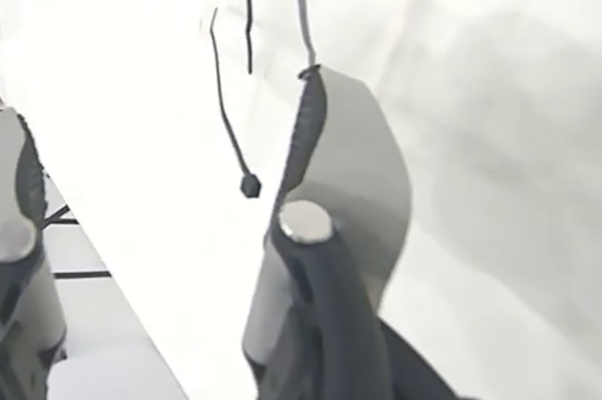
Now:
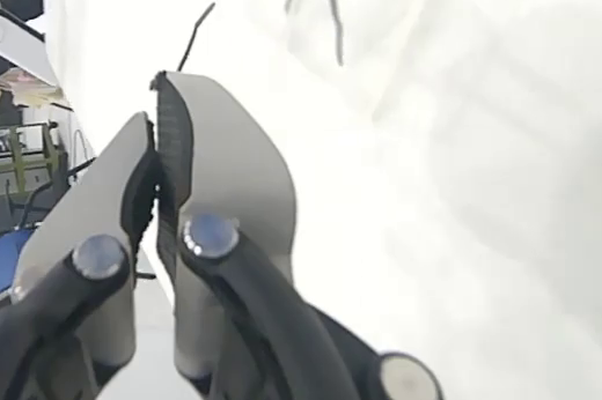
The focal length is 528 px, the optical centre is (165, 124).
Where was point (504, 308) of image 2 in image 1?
[518, 345]
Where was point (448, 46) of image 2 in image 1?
[432, 67]
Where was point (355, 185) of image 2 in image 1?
hidden
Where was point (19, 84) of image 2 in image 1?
out of view
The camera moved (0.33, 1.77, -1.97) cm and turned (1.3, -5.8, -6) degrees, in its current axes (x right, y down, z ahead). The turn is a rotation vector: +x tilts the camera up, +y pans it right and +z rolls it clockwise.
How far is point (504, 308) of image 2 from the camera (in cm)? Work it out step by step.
Match in image 1: (518, 345)
Lens distortion: small
With the camera's turn undone = (518, 345) rotated by (-1.3, 5.8, 6) degrees = (577, 419)
Parallax in y = 419 - 308 = 111 px
Pixels from centre = 419 - 124 = 295 px
Depth = (focal length · move down - pixels from centre · move ahead) / parallax = (528 · 1.77 - 295 · (-1.97)) / 111 = (934.56 - (-581.15)) / 111 = 1515.71 / 111 = 13.7 cm
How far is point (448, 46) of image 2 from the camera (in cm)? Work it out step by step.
Match in image 1: (432, 67)
Lens distortion: small
With the camera's turn undone = (432, 67) rotated by (-1.3, 5.8, 6) degrees = (507, 109)
Parallax in y = 109 - 46 = 63 px
Pixels from centre = 109 - 124 = -15 px
Depth = (focal length · move down - pixels from centre · move ahead) / parallax = (528 · 1.77 - (-15) · (-1.97)) / 63 = (934.56 - 29.55) / 63 = 905.01 / 63 = 14.4 cm
